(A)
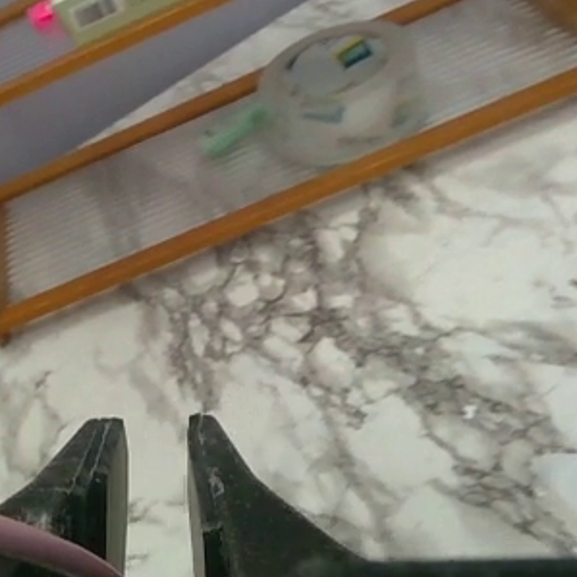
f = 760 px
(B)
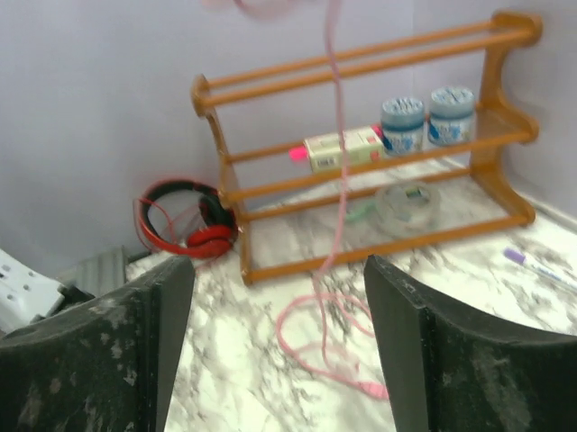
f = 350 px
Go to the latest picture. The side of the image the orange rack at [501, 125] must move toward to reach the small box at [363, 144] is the left.
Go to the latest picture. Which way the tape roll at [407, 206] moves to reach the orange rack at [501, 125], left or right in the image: right.
